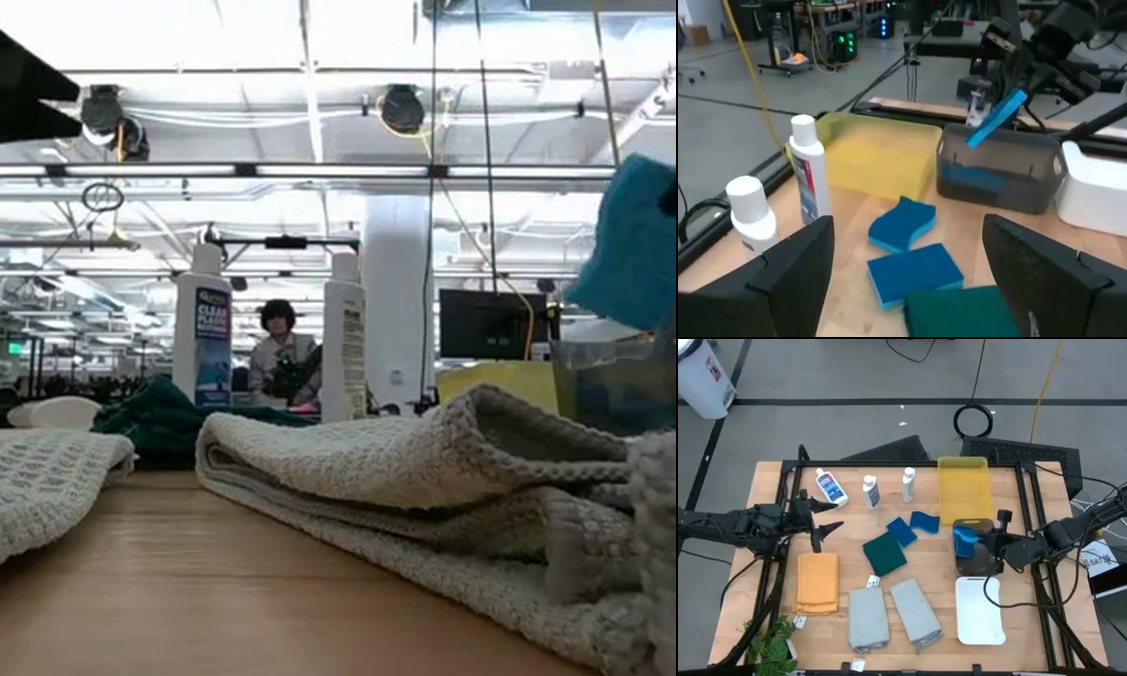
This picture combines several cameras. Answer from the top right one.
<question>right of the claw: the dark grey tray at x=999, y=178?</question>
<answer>yep</answer>
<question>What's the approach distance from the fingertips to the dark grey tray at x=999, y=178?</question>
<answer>339 mm</answer>
